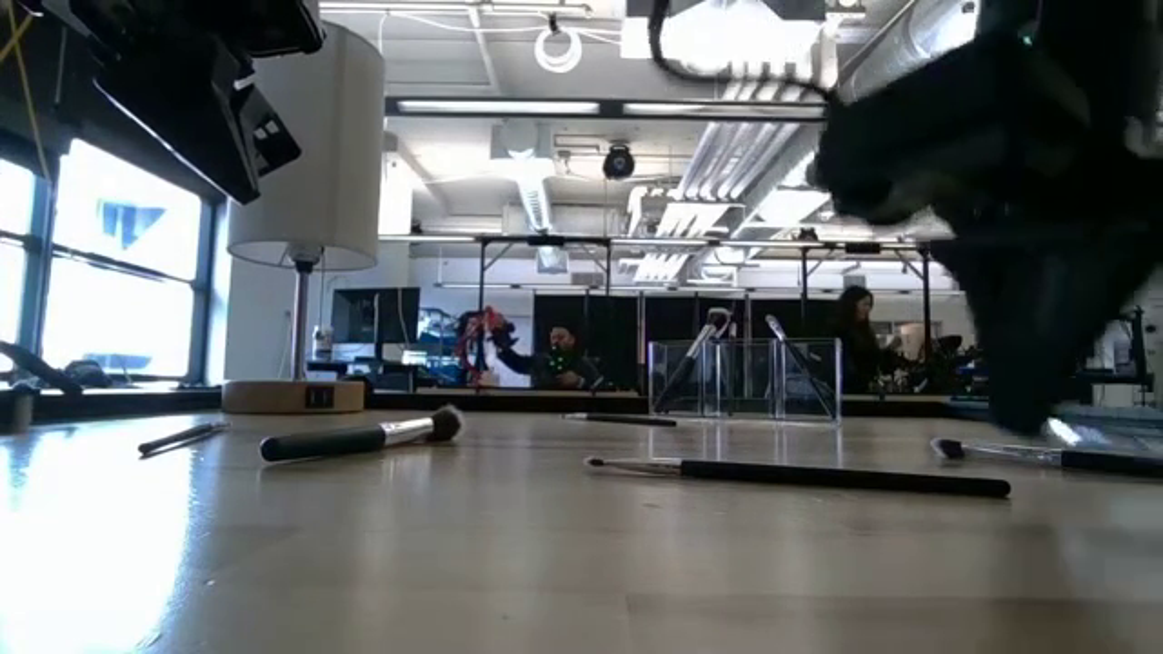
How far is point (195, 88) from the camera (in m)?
0.295
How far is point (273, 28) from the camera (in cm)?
33.6
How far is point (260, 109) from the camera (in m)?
0.344
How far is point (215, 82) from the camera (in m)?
0.304
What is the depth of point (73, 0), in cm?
26.5
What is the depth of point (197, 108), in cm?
29.7
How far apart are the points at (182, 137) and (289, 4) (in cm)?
9.6
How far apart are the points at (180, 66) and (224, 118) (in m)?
0.030
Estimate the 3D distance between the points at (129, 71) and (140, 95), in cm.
1.1
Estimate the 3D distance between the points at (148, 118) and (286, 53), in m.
0.103
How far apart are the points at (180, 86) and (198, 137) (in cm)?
3.1
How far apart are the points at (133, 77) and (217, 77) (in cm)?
3.5
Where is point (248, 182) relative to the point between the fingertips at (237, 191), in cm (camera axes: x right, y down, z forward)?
0.3, -0.6, 0.4
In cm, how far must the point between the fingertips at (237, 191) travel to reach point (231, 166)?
1.2
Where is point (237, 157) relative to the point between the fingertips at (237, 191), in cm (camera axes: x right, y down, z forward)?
-0.1, -1.8, 0.1
